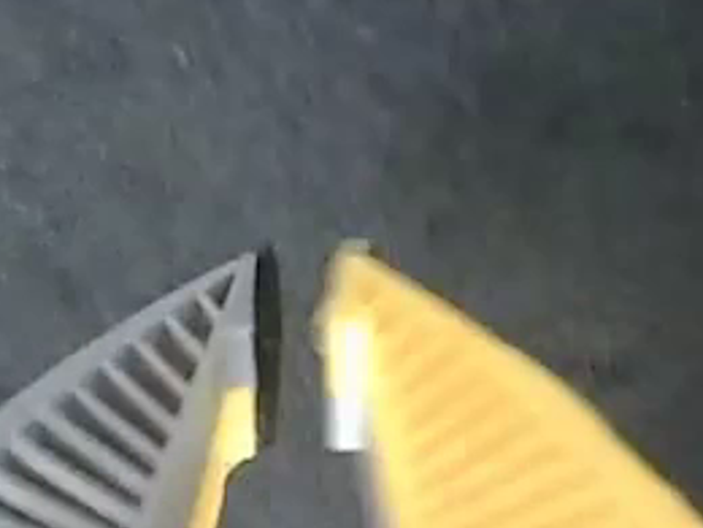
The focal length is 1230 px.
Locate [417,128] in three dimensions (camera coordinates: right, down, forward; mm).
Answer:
(9, -17, 159)

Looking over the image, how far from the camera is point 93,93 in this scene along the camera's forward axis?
0.496ft

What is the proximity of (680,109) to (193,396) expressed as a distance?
0.082 metres

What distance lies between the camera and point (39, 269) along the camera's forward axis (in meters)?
0.171

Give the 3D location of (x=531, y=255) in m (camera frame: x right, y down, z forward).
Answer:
(0.026, -0.001, 0.176)

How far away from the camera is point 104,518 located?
9.4cm

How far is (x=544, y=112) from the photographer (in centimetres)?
15.8

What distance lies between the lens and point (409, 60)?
0.151 metres

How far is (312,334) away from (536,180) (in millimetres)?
41

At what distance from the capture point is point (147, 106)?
154mm

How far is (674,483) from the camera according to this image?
0.216m

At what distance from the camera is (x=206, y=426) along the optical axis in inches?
4.27

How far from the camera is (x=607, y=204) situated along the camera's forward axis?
0.560ft

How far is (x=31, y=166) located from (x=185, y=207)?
0.021m

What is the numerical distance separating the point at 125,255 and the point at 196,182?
0.016 metres

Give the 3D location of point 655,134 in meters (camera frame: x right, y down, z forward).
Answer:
(0.040, -0.017, 0.162)
